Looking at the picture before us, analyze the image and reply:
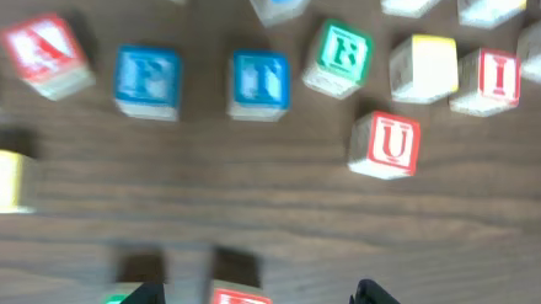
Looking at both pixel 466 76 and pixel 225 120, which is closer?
pixel 225 120

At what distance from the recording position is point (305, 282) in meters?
0.242

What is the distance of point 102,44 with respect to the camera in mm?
237

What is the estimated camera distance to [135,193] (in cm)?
22.8

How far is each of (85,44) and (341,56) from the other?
0.151m

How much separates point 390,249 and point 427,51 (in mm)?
126

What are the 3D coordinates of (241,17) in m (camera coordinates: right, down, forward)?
(-0.019, -0.086, 0.259)

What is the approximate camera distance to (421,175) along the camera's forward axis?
270mm

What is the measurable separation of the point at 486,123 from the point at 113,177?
253mm

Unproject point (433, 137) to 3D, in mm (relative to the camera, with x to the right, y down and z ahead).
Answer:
(111, -10, 276)

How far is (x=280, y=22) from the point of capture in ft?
0.867

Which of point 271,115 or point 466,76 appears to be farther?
point 466,76

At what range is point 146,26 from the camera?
24.4 cm

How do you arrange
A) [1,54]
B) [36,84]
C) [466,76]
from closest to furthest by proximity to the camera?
1. [36,84]
2. [1,54]
3. [466,76]

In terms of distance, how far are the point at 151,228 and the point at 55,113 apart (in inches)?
3.38

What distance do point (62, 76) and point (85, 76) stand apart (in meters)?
0.016

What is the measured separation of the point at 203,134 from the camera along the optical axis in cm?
24.2

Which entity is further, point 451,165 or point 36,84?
point 451,165

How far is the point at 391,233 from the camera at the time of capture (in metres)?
0.259

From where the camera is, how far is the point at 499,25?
0.303 m

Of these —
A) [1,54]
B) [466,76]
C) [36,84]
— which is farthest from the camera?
[466,76]

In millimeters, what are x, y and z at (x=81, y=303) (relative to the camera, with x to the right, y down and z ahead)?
(-104, 83, 213)

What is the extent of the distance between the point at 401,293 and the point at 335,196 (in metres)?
0.075
